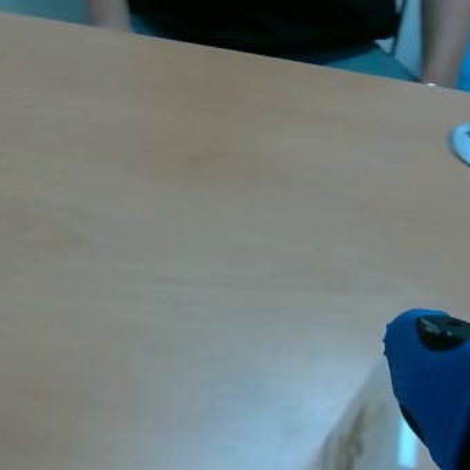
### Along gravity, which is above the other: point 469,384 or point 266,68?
point 469,384

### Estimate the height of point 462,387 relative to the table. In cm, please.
18.9 cm

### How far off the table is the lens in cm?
26.2 cm

